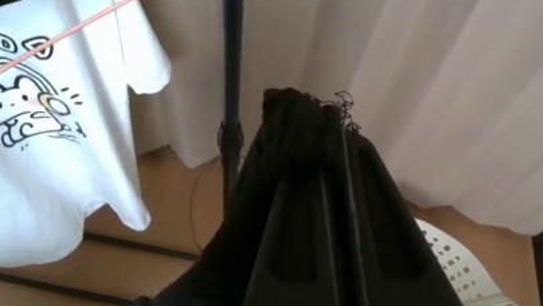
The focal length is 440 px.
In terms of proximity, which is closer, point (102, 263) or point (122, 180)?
point (122, 180)

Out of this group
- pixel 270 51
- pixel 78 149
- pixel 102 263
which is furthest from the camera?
pixel 102 263

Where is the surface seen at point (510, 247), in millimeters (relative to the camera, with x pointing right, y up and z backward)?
(832, -329, -1460)

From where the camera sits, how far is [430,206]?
4.768 feet

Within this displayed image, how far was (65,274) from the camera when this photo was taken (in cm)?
122.0

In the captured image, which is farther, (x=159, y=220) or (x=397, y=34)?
(x=159, y=220)

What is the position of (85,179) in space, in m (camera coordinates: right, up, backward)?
(-0.358, -0.050, -0.865)

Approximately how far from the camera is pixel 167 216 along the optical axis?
1.36 metres

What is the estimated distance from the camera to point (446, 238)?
3.585 ft

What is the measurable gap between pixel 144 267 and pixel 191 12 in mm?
732

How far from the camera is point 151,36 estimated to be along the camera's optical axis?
65.5 centimetres

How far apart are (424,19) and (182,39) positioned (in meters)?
0.51

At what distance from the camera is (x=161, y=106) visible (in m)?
1.18

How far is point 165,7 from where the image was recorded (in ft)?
2.93

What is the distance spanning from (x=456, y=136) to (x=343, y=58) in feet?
1.28

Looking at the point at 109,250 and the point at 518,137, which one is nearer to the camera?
the point at 518,137

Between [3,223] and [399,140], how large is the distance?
0.89 m

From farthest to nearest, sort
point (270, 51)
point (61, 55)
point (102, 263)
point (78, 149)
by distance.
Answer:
1. point (102, 263)
2. point (270, 51)
3. point (78, 149)
4. point (61, 55)

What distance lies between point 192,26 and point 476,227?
1.17 m

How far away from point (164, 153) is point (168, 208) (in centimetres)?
20.7

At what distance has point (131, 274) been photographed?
124.4cm

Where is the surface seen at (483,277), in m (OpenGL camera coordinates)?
(0.524, -0.307, -1.039)

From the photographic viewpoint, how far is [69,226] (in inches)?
35.17
